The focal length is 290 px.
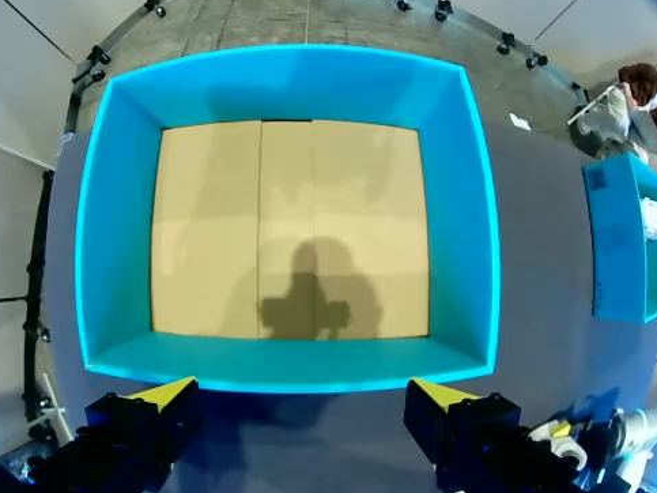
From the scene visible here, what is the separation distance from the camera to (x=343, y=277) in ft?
1.11

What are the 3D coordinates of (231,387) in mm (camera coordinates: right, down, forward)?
(-71, 105, 188)

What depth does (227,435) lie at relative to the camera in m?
0.31

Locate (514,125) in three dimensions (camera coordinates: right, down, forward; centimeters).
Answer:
(33.0, -21.9, 39.8)

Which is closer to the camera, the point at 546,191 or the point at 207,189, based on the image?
the point at 207,189

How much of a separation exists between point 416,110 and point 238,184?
0.790ft

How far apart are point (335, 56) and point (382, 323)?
0.984 feet

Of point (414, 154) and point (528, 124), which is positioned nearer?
point (414, 154)

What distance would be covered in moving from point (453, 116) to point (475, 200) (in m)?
0.10

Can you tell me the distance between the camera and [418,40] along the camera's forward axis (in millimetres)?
1284

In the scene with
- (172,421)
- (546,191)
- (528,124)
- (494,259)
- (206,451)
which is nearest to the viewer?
(172,421)

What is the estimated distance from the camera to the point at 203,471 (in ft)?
0.97

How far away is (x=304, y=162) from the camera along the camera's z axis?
0.35m

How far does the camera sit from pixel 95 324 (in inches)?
7.77

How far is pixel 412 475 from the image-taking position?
32.5 centimetres

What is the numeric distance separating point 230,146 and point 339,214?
0.542 feet

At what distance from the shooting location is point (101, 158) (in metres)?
0.21

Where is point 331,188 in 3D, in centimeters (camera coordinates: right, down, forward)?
(0.4, -7.1, 34.8)

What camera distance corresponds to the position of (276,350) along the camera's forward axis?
0.915 ft

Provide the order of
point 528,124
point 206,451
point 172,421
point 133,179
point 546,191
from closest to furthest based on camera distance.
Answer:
1. point 172,421
2. point 133,179
3. point 206,451
4. point 546,191
5. point 528,124

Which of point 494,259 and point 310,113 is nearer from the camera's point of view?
point 494,259

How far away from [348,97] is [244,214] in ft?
0.62
